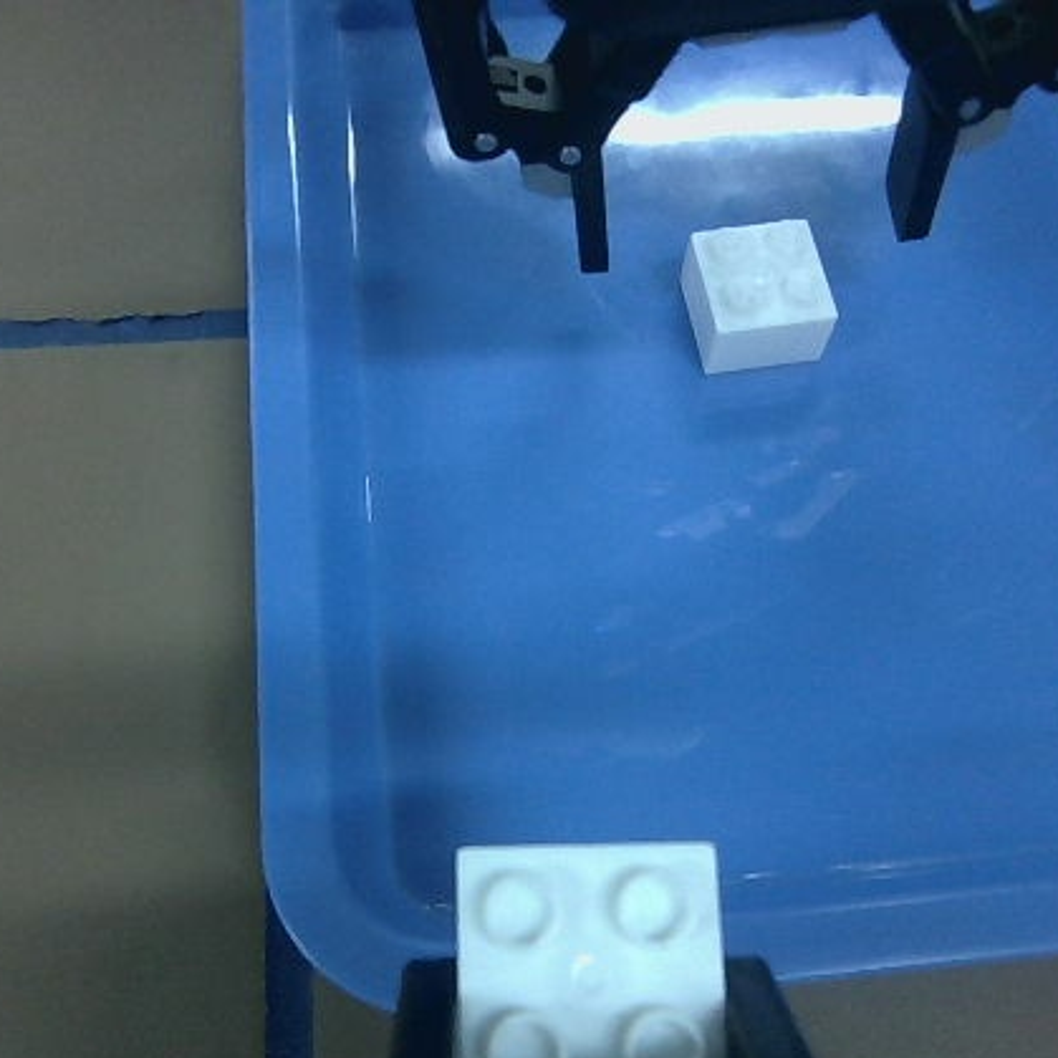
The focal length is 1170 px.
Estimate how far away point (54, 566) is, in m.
0.292
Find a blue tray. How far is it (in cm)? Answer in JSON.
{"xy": [917, 619], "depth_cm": 28.7}
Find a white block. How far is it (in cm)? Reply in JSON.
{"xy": [592, 945], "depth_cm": 13.4}
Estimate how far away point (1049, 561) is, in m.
0.294
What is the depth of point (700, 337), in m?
0.313
